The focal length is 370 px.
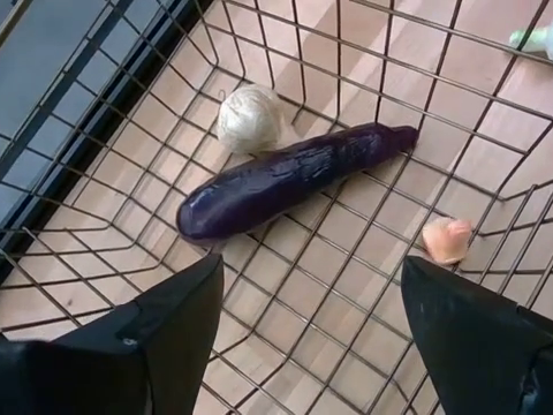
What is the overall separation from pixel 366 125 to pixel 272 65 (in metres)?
0.10

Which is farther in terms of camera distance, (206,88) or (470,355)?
(206,88)

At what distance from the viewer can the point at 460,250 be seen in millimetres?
221

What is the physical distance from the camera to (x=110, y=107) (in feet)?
1.03

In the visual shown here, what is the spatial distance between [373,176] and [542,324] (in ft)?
0.61

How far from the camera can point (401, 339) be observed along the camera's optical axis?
0.727ft

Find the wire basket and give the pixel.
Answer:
(287, 265)

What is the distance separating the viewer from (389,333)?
224 millimetres

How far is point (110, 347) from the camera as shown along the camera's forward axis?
5.7 cm

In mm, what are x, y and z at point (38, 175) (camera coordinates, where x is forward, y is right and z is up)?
(317, -203, 27)

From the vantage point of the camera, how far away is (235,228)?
9.16 inches

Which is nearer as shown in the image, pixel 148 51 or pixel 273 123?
pixel 273 123

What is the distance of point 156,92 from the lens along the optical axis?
0.32 m

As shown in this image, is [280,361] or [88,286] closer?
[280,361]

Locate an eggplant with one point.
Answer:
[293, 181]

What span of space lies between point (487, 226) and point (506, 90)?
9.2 cm

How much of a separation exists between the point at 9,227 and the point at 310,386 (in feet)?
0.90

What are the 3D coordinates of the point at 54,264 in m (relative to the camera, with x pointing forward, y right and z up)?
(0.305, -0.182, -0.047)

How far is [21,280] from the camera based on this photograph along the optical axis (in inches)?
12.21
